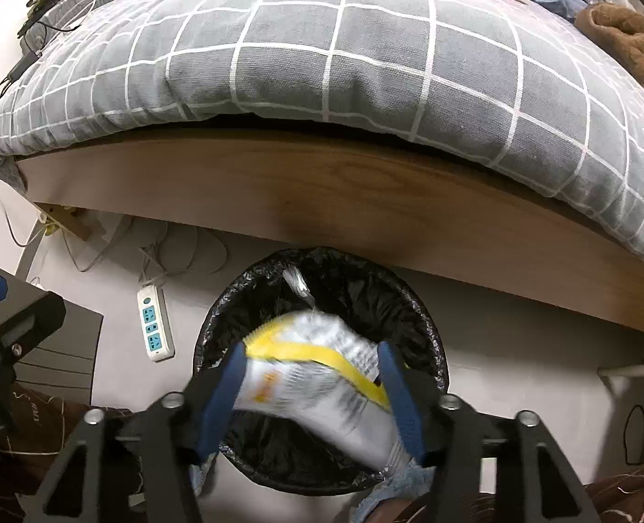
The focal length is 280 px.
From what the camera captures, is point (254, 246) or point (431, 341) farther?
point (254, 246)

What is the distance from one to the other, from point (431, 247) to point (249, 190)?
0.609ft

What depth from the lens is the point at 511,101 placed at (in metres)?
0.103

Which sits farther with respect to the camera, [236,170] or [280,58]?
[236,170]

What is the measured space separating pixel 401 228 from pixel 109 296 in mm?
723

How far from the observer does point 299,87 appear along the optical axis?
0.405 ft

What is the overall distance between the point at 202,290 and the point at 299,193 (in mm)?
441

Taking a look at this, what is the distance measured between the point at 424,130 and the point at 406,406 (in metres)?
0.127

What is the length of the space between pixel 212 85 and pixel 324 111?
0.210ft

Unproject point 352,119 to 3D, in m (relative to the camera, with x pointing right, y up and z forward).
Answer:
(0.017, 0.076, 0.138)

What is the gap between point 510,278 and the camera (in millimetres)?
276

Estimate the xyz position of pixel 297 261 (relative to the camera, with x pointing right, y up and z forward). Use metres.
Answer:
(-0.028, 0.000, 0.326)

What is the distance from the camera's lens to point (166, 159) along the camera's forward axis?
0.227 m

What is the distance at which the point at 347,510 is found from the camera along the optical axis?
399mm

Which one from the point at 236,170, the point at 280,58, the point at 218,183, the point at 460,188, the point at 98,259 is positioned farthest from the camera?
the point at 98,259

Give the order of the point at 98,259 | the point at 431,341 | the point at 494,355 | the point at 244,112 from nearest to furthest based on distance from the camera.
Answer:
the point at 244,112 → the point at 431,341 → the point at 494,355 → the point at 98,259

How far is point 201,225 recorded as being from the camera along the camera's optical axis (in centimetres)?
35.9

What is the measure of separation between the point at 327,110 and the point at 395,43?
0.052 meters

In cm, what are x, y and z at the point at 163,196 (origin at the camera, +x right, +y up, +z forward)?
(-19.0, 8.1, 29.9)

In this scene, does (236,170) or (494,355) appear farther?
(494,355)

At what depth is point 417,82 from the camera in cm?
11.1

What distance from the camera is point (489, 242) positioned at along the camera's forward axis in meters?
0.230

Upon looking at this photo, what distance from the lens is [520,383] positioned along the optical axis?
1.576ft
